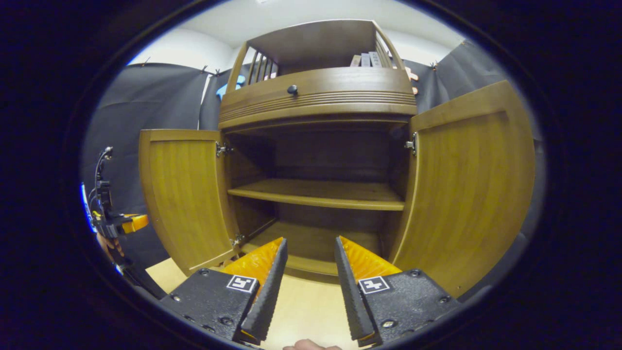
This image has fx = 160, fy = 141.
Measured from the camera, the spot at pixel (x=386, y=183) is 54.0 cm away.
Measured from the camera, the spot at pixel (x=423, y=148) is 23.1 cm away.
Measured from the camera, the spot at pixel (x=267, y=232) is 66.6 cm away.
